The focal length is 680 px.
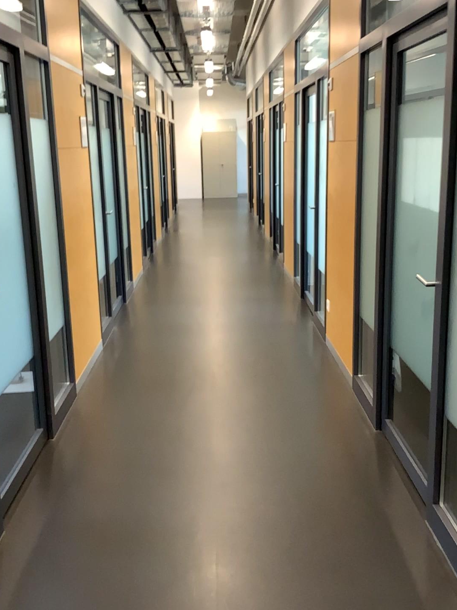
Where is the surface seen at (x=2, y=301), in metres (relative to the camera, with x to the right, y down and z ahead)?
(-1.02, -0.02, 3.06)

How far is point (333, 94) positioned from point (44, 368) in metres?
2.59

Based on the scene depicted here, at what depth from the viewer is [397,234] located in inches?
131

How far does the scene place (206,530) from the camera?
285 centimetres

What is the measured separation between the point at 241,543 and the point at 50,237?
203 centimetres

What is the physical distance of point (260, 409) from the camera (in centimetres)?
412

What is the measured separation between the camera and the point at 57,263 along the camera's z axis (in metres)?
3.95

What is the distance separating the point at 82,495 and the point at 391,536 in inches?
54.4

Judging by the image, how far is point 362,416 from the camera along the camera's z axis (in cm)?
396

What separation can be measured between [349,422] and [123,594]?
1820mm

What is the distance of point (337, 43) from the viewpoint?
4531 millimetres

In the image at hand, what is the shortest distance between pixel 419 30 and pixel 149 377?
284cm

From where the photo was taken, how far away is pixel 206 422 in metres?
3.95

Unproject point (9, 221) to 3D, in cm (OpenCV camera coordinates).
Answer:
(-102, -39, 315)

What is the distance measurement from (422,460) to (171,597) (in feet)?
4.14

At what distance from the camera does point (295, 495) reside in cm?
312

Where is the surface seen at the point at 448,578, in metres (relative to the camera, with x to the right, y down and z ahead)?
(0.80, 0.99, 2.52)

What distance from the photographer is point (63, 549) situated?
273 centimetres
